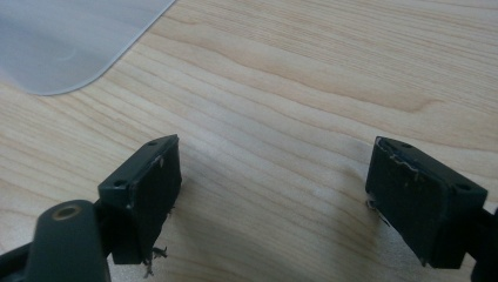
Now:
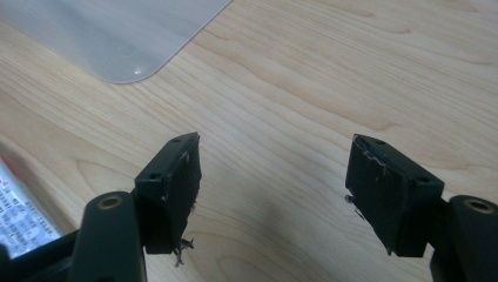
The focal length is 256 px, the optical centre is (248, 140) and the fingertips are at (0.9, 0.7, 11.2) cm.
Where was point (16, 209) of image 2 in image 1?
out of view
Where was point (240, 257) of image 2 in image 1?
out of view
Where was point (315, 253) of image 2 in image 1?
out of view
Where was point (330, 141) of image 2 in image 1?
[348, 134]
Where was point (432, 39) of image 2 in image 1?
out of view
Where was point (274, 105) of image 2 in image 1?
[264, 96]
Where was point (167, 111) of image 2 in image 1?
[118, 122]
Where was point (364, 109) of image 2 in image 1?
[387, 86]
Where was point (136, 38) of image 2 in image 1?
[77, 36]
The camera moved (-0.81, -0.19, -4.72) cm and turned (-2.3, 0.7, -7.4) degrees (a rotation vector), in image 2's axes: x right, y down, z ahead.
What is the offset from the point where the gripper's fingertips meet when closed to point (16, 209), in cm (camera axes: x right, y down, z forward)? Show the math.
Match in image 1: out of view, so can't triangulate
Depth ≈ 11.8 cm
Right of the camera = (x − centre x) × depth / focal length = (16 − 248) × 11.8 / 256 = -10.7 cm
Down from the camera = (y − centre y) × depth / focal length = (209 − 140) × 11.8 / 256 = 3.2 cm
From the fingertips = (right, down, depth) − fingertips = (-10.7, 3.2, 11.8) − (0.9, 0.7, 11.2) = (-11.6, 2.5, 0.6) cm
Would the fingertips close on that exact spot? no
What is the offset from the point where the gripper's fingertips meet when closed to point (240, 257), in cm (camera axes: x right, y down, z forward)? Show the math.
Match in image 1: out of view, so can't triangulate
Depth ≈ 13.0 cm
Right of the camera = (x − centre x) × depth / focal length = (240 − 248) × 13.0 / 256 = -0.4 cm
Down from the camera = (y − centre y) × depth / focal length = (257 − 140) × 13.0 / 256 = 5.9 cm
From the fingertips = (right, down, depth) − fingertips = (-0.4, 5.9, 13.0) − (0.9, 0.7, 11.2) = (-1.3, 5.2, 1.8) cm
Would the fingertips close on that exact spot? no
